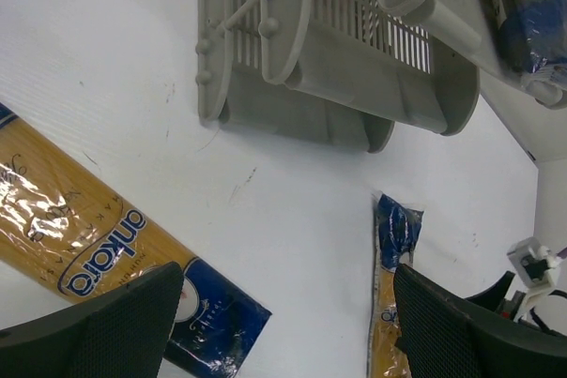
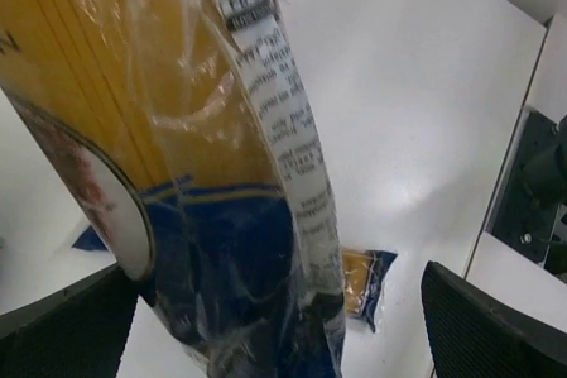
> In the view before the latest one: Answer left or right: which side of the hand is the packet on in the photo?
Left
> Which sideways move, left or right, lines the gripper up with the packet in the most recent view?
Left
